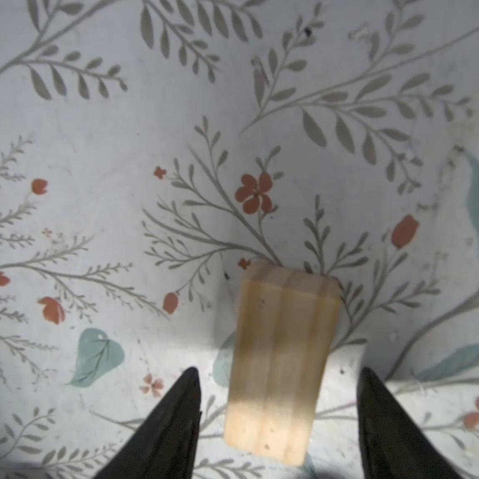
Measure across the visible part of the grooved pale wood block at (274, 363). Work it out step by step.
Real size ≈ 2.7 cm
Opposite edges: (234, 354), (322, 374)
Size in pixels = √((322 − 234)² + (374 − 354)²) = 90 px
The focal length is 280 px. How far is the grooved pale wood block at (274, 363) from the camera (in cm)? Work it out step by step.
Depth = focal length × real size / size in pixels = 280 × 2.7 / 90 = 8.4 cm
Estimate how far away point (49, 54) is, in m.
0.09
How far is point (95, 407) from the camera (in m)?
0.12
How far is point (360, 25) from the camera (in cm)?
7.6
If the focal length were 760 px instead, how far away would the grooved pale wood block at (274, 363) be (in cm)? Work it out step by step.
Depth = focal length × real size / size in pixels = 760 × 2.7 / 90 = 22.8 cm
